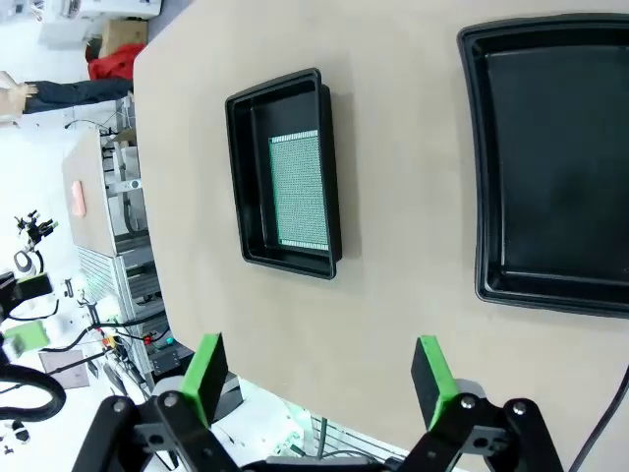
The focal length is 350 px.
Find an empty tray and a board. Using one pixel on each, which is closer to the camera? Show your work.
Empty tray: at (554, 167), depth ≈ 19.7 cm
Board: at (298, 192), depth ≈ 36.0 cm
Comparison: 19.7 < 36.0
Closer to the camera: empty tray
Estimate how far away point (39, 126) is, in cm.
224.5
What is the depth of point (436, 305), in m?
0.29
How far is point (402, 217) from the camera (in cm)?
29.0
